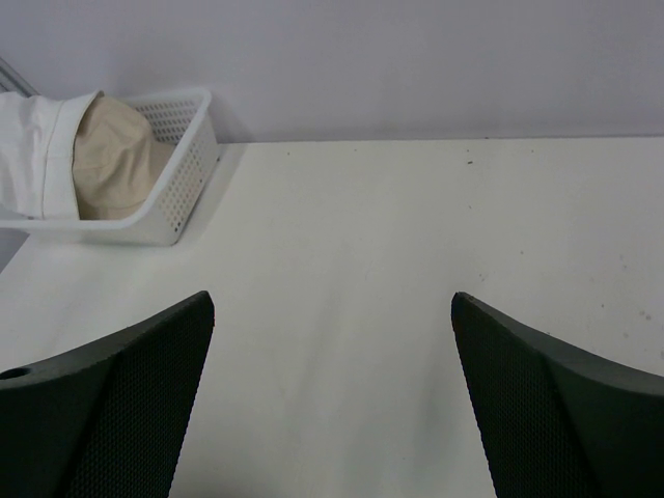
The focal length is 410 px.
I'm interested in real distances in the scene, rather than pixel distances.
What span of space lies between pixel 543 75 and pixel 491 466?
18.69 inches

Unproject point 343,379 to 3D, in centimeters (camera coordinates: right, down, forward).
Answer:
(0.7, 13.0, 41.5)

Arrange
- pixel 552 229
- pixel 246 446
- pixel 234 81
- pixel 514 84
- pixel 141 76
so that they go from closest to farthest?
pixel 246 446 < pixel 552 229 < pixel 514 84 < pixel 234 81 < pixel 141 76

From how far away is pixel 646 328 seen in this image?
360 millimetres

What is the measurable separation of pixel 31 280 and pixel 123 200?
246 millimetres

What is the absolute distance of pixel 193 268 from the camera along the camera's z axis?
56.3 centimetres

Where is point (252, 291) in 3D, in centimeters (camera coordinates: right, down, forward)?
(-10.6, 4.9, 51.1)

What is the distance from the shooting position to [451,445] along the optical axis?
354 mm

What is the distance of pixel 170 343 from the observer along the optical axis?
111 millimetres

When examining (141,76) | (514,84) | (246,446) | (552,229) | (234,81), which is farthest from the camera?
(141,76)

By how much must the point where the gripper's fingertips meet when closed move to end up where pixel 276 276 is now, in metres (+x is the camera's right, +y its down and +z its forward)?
(-0.075, 0.014, 0.363)

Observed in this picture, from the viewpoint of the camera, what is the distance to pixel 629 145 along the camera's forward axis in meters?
0.469

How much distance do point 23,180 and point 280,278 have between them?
1.274 feet

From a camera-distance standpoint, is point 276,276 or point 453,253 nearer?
point 453,253

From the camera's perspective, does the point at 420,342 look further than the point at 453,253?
No

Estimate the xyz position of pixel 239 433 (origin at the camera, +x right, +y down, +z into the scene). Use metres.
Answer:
(-0.101, 0.187, 0.416)

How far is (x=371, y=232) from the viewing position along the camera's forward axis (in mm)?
507

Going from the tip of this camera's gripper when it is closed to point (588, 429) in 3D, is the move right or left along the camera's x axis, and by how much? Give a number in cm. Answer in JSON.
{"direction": "right", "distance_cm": 4.5}

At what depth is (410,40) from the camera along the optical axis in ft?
1.536

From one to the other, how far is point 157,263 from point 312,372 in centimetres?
30.7

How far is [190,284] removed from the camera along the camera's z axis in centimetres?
54.8

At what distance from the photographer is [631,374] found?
0.257 feet

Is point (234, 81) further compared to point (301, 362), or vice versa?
point (234, 81)

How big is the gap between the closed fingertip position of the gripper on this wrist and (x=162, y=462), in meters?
0.073

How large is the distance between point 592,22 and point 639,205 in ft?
0.634

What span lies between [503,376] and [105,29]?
697 mm

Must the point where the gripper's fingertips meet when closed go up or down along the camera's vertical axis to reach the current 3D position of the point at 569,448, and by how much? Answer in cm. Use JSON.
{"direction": "down", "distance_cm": 2.0}
